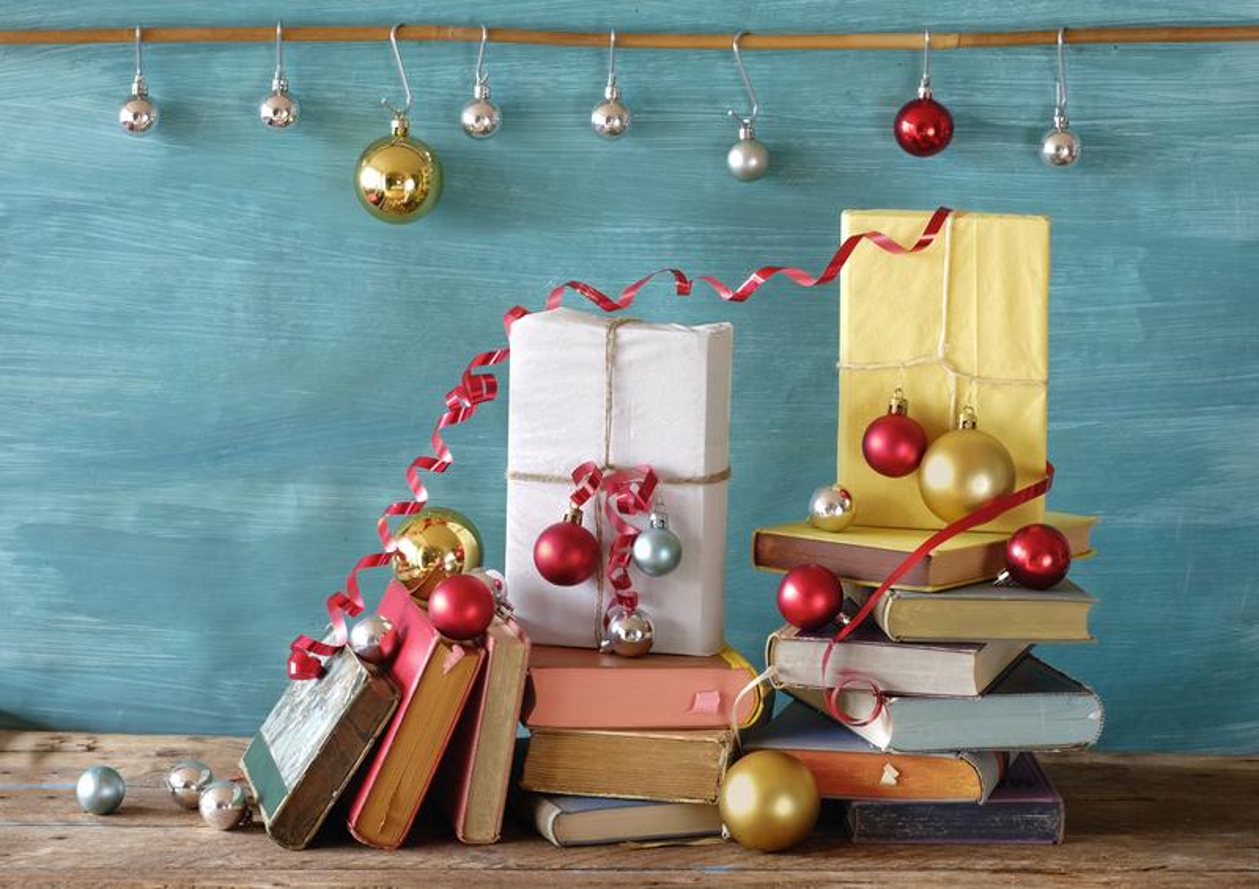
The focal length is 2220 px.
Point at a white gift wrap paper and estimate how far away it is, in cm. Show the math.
Position in the image: (641, 431)
Opposite edges: (609, 318), (653, 649)
Size in the image = sqrt((653 - 609)**2 + (649 - 318)**2) = 334 px
Real size ~ 20.9 cm
Depth = focal length * real size / size in the image = 2220 * 20.9 / 334 = 138.9 cm
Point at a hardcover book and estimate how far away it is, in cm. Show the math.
Position in the image: (897, 545)
Opposite edges: (753, 554), (1089, 548)
Size in the image = sqrt((1089 - 753)**2 + (554 - 548)**2) = 336 px
Real size ~ 20.9 cm
Depth = focal length * real size / size in the image = 2220 * 20.9 / 336 = 138.1 cm
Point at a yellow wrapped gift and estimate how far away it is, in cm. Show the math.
Position in the image: (943, 348)
Opposite edges: (918, 527), (962, 213)
Size in the image = sqrt((962 - 918)**2 + (527 - 213)**2) = 317 px
Real size ~ 20.1 cm
Depth = focal length * real size / size in the image = 2220 * 20.1 / 317 = 140.8 cm
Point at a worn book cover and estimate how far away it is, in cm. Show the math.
Position in the image: (315, 745)
Opposite edges: (266, 831), (364, 664)
Size in the image = sqrt((364 - 266)**2 + (831 - 664)**2) = 194 px
Real size ~ 11.6 cm
Depth = focal length * real size / size in the image = 2220 * 11.6 / 194 = 132.7 cm
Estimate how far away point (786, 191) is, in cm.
159.6
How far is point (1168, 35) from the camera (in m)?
1.563
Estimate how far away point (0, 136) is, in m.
1.596
